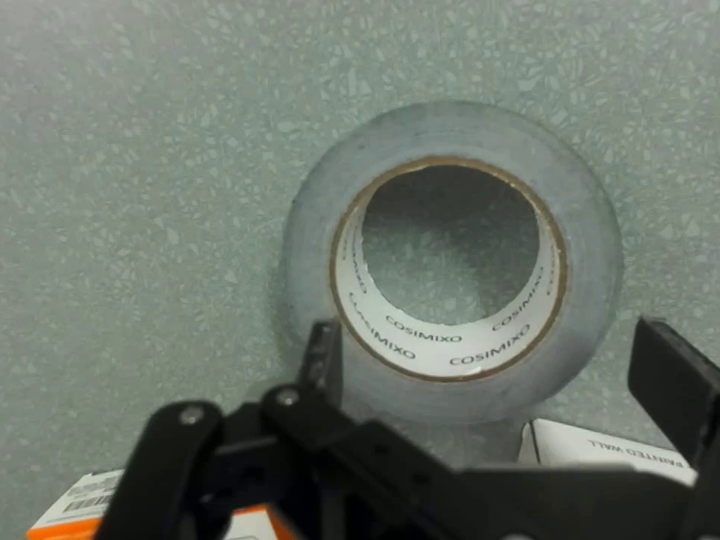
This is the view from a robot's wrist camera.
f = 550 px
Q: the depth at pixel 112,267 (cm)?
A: 27.4
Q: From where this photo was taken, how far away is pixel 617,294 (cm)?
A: 18.5
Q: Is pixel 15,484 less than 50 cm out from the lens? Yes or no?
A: Yes
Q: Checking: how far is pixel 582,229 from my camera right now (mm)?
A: 178
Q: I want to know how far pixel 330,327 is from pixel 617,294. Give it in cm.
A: 10.2
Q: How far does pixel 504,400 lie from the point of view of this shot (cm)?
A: 19.4
